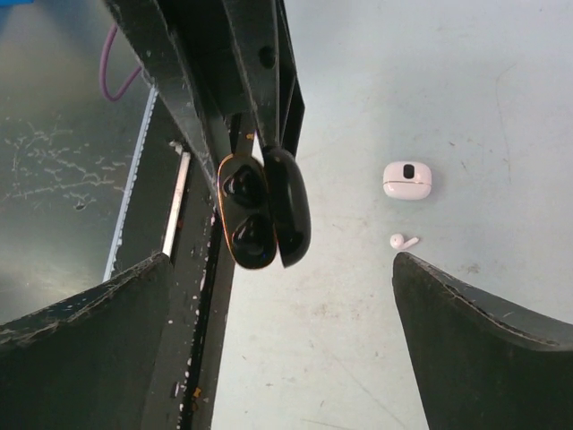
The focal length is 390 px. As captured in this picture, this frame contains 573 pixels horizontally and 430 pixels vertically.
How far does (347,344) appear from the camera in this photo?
1.348 feet

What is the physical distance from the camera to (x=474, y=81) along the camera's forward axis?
0.490 meters

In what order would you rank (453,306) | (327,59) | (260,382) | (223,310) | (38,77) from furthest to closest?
(38,77) → (327,59) → (223,310) → (260,382) → (453,306)

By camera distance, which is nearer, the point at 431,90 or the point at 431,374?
the point at 431,374

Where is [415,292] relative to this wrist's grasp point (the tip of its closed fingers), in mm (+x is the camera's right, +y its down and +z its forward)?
(44, 7, -26)

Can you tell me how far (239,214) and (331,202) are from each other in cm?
30.4

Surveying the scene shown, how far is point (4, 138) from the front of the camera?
56.1 cm

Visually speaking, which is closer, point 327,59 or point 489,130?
point 489,130

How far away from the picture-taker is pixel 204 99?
0.190m

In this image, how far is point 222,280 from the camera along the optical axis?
45.4 centimetres

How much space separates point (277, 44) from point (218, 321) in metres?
0.345

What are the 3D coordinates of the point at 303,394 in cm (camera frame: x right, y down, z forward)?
(1.8, 18.7, 40.1)

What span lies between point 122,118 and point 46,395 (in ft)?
1.755

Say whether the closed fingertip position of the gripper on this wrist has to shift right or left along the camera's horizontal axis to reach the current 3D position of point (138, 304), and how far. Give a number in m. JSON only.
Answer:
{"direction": "left", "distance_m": 0.043}

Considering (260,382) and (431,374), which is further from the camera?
(260,382)

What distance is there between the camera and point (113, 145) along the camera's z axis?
52.9 cm

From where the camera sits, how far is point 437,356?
0.107m

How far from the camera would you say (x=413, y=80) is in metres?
0.503

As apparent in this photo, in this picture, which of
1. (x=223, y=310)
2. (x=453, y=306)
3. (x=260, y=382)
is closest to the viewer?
(x=453, y=306)

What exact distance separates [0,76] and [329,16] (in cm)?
52.4

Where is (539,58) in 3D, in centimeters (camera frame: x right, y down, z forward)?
(32.1, -19.9, 48.9)

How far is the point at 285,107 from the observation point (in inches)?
7.90

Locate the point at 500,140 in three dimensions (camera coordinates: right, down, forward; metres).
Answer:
(0.256, -0.089, 0.460)

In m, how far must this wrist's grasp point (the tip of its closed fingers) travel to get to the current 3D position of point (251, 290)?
0.304

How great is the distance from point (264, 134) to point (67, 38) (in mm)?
602

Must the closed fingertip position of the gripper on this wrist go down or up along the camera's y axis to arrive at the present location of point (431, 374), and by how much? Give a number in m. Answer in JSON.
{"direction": "down", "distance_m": 0.028}

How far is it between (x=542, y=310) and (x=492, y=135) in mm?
206
